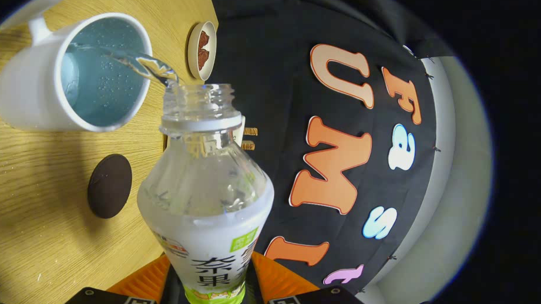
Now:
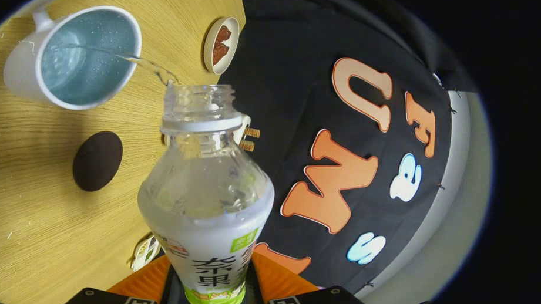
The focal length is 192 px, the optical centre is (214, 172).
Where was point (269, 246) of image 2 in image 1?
[285, 238]
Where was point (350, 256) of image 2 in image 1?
[367, 233]
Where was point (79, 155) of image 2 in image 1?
[92, 184]
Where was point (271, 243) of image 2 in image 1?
[286, 235]
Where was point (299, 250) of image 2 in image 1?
[316, 236]
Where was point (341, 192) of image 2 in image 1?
[343, 172]
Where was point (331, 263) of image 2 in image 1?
[349, 243]
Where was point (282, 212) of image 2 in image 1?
[291, 202]
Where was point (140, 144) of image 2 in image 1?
[145, 161]
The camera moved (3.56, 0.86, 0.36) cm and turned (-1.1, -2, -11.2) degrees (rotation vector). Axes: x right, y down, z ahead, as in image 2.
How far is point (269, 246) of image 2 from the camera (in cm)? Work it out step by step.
Same point in image 1: (285, 238)
Lens distortion: too large to triangulate
Depth ≈ 66.3 cm
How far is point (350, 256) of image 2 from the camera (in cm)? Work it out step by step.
Same point in image 1: (367, 233)
Lens distortion: too large to triangulate
Depth ≈ 60.8 cm
